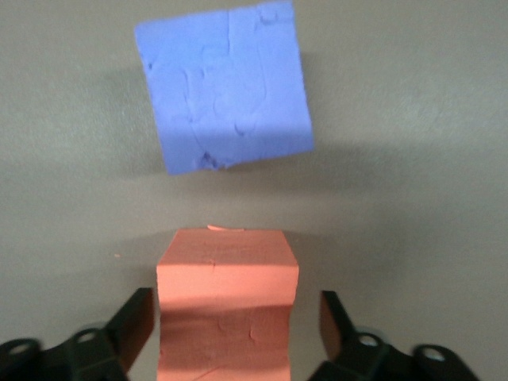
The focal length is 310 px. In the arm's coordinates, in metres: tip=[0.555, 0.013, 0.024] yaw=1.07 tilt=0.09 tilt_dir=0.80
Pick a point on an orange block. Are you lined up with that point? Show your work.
Orange block: pixel (226, 282)
Spot straight below the gripper: (237, 310)
Offset right in the image ≈ -0.004 m
Offset up in the image ≈ 0.028 m
Image right, in the arm's axes = (cos(yaw), sin(yaw)) = (cos(1.07), sin(1.07)) = (0.480, 0.877)
Image up, in the arm's axes = (-sin(yaw), cos(yaw)) = (-0.877, 0.480)
Move = offset right × image right + offset up × image up = -0.004 × (0.480, 0.877) + 0.028 × (-0.877, 0.480) = (-0.026, 0.010) m
Target = tip + move = (0.555, 0.013) + (-0.026, 0.010) = (0.529, 0.023) m
Length of the move = √((-0.026)² + 0.010²) = 0.028 m
Lined up (within 0.02 m)? 0.028 ≥ 0.02, so no
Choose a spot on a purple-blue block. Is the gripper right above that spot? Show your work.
Purple-blue block: pixel (225, 78)
Spot straight below the gripper: (237, 310)
Offset right in the image ≈ -0.003 m
Offset up in the image ≈ 0.112 m
Image right, in the arm's axes = (cos(yaw), sin(yaw)) = (cos(1.07), sin(1.07)) = (0.480, 0.877)
Image up, in the arm's axes = (-sin(yaw), cos(yaw)) = (-0.877, 0.480)
Move = offset right × image right + offset up × image up = -0.003 × (0.480, 0.877) + 0.112 × (-0.877, 0.480) = (-0.100, 0.051) m
Target = tip + move = (0.555, 0.013) + (-0.100, 0.051) = (0.455, 0.064) m
Length of the move = √((-0.100)² + 0.051²) = 0.112 m
Lined up (within 0.02 m)? 0.112 ≥ 0.02, so no
